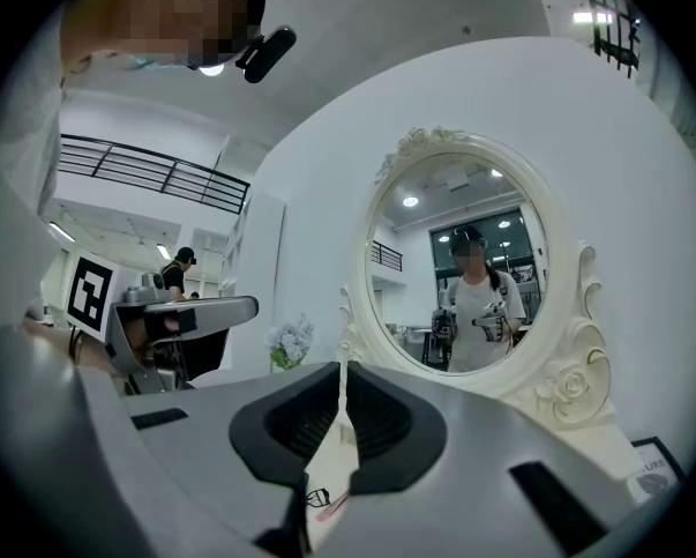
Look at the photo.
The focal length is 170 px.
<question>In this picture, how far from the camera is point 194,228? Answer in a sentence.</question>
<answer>The camera is separated from point 194,228 by 86.4 inches.</answer>
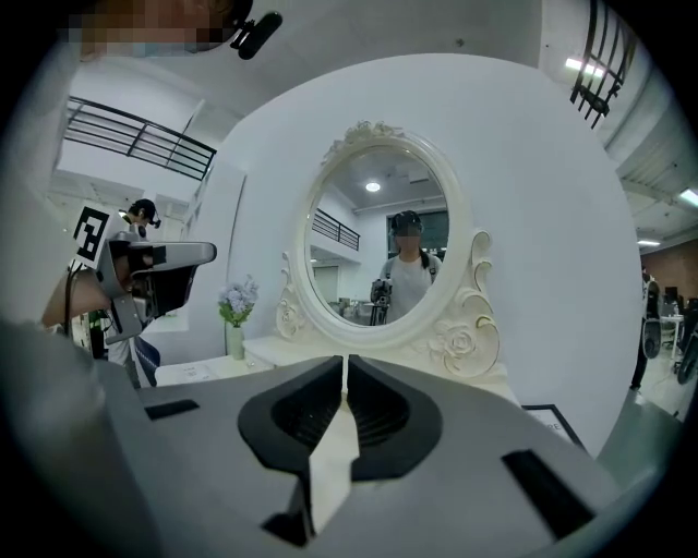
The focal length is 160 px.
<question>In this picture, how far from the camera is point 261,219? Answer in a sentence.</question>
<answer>The camera is separated from point 261,219 by 30.0 inches.</answer>
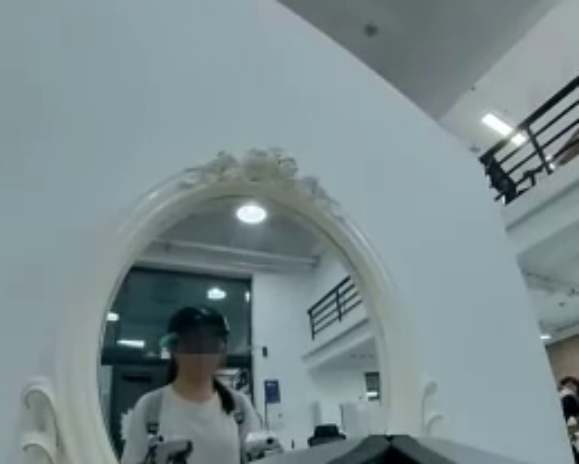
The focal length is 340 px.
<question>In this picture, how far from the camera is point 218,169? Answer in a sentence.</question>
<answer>The camera is separated from point 218,169 by 23.5 inches.</answer>
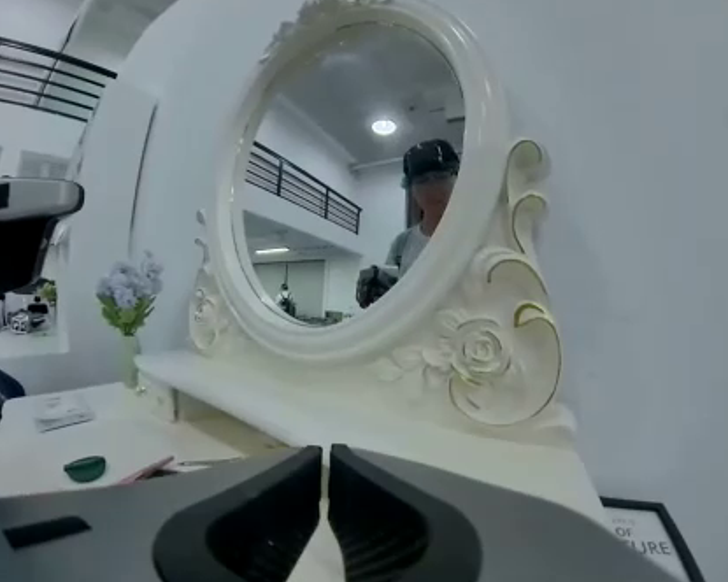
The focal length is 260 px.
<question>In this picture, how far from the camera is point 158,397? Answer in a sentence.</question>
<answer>The camera is separated from point 158,397 by 14.2 inches.</answer>
